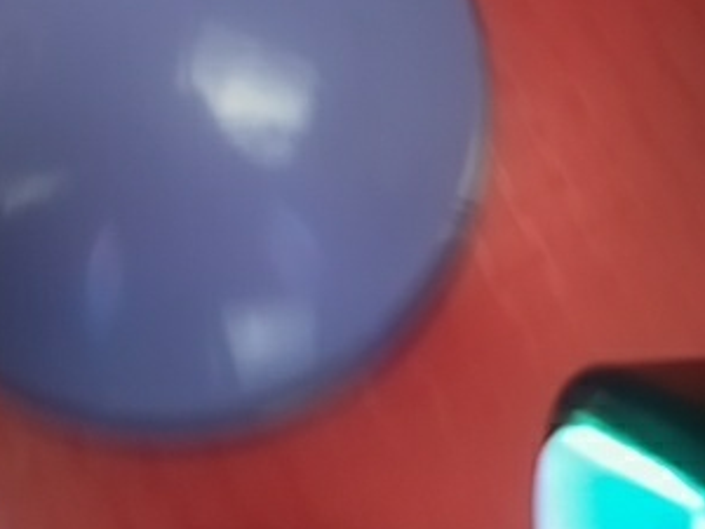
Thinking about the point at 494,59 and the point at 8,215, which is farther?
the point at 494,59

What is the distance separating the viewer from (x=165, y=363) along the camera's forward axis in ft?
0.265

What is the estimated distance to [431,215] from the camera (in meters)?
0.085

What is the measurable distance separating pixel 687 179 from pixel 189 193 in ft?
0.272

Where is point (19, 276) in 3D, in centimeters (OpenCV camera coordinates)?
(-3.4, 0.1, 7.7)

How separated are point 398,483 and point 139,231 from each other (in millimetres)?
62

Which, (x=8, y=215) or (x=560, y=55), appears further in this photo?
(x=560, y=55)

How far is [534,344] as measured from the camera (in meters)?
0.122

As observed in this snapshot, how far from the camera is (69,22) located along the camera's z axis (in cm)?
7.5

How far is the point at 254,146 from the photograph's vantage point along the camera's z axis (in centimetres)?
7.9

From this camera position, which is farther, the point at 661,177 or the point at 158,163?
the point at 661,177

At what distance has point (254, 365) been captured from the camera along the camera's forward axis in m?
0.083

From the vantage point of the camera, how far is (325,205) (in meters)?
0.081

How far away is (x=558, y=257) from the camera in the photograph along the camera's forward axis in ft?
0.398

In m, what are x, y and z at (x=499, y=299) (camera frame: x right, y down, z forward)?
(0.022, 0.005, 0.120)

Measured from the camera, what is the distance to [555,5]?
119 millimetres

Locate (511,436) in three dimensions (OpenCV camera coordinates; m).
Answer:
(0.024, 0.026, 0.122)

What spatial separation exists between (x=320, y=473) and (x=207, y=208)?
5.4 centimetres

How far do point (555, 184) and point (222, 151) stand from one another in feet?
0.201

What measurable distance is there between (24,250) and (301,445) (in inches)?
2.17
